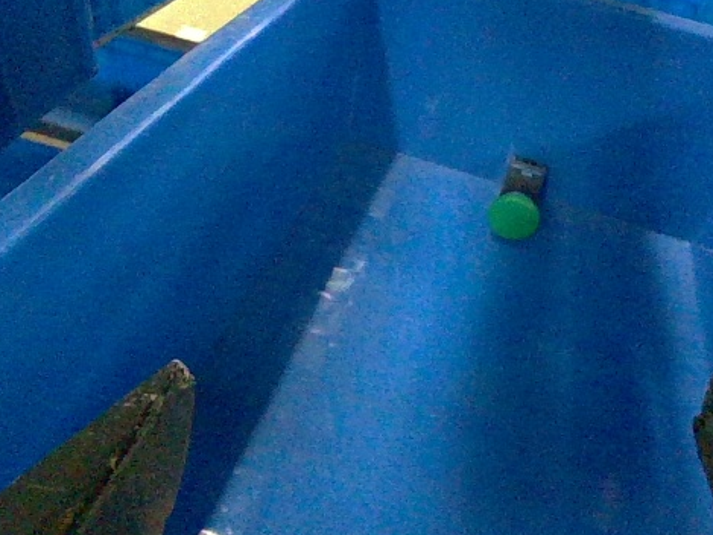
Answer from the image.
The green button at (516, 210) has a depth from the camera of 0.444 m.
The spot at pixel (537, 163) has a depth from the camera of 0.492 m.
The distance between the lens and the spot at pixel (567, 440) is 0.355 m.
